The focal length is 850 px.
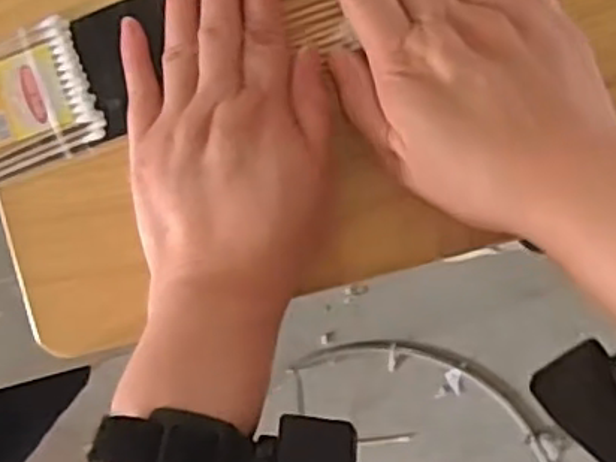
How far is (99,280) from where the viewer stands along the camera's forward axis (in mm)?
405

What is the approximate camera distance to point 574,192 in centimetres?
34.0

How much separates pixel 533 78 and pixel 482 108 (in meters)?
0.024

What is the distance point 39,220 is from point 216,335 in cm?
11.7

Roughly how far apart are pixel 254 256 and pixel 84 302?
104mm

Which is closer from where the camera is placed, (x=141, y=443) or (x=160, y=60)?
(x=141, y=443)

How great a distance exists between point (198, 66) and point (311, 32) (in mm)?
54

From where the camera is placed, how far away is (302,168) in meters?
0.363

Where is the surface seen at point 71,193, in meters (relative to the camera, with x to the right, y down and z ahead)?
(-0.115, -0.018, 0.398)

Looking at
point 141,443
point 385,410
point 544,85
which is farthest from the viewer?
point 385,410

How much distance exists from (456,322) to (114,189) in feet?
1.891

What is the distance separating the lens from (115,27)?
39.4 cm

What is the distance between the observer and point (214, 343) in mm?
340

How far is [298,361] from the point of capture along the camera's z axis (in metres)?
0.902

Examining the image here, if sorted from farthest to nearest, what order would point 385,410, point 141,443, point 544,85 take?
point 385,410 > point 544,85 > point 141,443

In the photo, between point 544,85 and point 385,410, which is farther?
point 385,410

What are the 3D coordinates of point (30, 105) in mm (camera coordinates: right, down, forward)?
(-132, -60, 389)

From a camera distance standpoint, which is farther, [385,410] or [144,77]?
[385,410]

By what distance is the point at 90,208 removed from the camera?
1.317ft

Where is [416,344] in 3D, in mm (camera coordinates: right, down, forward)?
(107, 117, 917)

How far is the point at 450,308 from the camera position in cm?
91.6

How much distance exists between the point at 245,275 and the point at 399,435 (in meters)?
0.601

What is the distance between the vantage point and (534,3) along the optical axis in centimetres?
37.4
